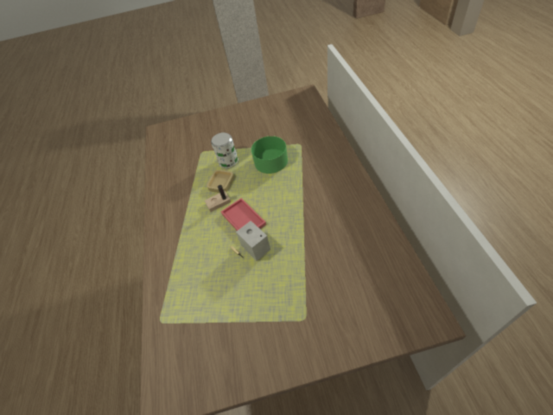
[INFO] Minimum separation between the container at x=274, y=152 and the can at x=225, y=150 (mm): 63
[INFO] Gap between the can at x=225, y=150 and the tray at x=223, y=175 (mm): 25
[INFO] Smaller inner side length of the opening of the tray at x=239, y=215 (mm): 73
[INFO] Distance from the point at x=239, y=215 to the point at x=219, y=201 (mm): 90
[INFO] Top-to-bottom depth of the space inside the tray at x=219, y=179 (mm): 13
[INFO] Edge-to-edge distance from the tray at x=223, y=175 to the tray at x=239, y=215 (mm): 72
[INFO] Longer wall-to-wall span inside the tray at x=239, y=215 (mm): 126
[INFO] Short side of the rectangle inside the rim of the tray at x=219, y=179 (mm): 62
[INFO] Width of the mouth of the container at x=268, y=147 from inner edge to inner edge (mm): 122
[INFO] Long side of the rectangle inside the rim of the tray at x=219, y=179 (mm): 75
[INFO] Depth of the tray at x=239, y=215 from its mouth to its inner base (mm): 11
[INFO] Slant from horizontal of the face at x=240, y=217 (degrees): 0
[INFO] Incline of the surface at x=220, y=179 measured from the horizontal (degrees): 0
